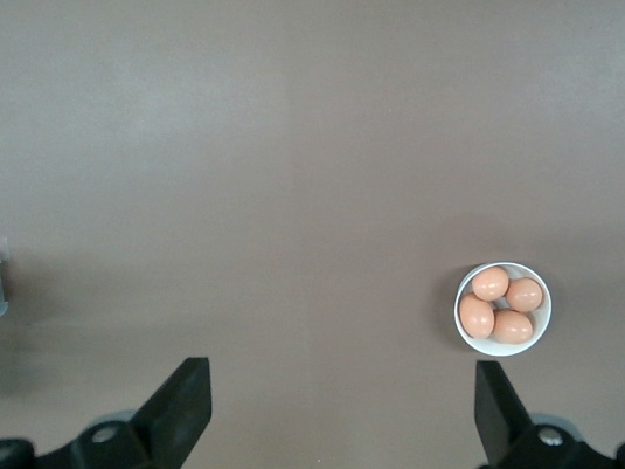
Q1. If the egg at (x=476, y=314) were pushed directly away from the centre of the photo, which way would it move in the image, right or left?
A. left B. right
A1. B

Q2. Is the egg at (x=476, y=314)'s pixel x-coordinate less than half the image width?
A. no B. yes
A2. A

